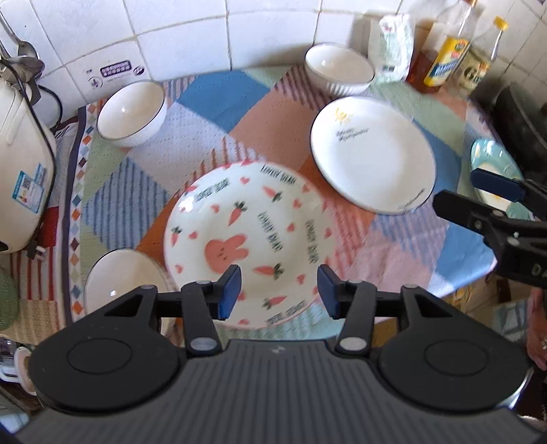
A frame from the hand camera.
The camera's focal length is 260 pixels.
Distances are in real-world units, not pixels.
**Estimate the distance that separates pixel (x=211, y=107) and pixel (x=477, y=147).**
51.0 cm

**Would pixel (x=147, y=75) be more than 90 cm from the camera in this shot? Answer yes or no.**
No

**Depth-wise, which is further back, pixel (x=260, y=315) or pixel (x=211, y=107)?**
Pixel (x=211, y=107)

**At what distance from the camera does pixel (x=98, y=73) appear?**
33.2 cm

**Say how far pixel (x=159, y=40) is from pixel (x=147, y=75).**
8.2 cm

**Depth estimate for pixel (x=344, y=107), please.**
37.7 cm

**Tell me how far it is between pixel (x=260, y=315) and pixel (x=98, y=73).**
48.3 cm

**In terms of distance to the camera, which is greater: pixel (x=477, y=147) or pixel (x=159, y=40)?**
Pixel (x=477, y=147)

